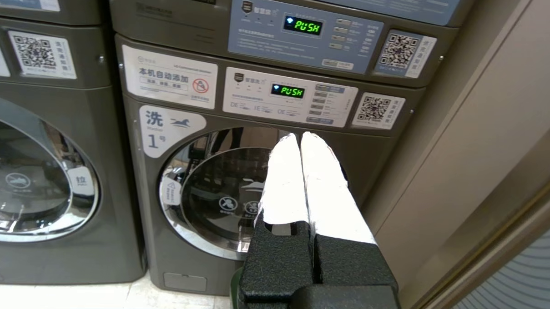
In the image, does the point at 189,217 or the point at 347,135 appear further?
the point at 189,217

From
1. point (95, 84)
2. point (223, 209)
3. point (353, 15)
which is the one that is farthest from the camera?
point (223, 209)

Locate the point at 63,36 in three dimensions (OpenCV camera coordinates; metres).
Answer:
(-0.408, -0.229, 0.563)

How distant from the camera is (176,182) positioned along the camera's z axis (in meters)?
0.788

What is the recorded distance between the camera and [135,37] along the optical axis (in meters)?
0.553

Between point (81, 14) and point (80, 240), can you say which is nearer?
point (81, 14)

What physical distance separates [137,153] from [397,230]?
2.635 ft

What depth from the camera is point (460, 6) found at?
0.536 metres

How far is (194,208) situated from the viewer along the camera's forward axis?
0.857m

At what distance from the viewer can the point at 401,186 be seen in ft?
2.678

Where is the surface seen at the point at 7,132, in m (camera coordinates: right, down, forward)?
(-0.631, -0.053, 0.690)

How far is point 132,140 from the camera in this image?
0.722 m

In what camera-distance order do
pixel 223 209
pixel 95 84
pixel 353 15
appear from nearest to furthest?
pixel 353 15, pixel 95 84, pixel 223 209

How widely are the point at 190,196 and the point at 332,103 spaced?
463mm

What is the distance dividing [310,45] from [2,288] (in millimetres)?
1380

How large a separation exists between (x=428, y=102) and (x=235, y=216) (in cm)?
60.4

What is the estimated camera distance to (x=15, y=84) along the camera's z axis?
0.609 m

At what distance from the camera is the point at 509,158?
757 mm

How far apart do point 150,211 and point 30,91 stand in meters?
0.424

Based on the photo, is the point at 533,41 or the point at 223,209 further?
the point at 223,209

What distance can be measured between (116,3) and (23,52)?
22.3 centimetres

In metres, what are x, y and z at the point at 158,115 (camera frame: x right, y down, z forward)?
(-0.260, -0.087, 0.658)

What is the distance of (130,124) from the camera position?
694 millimetres
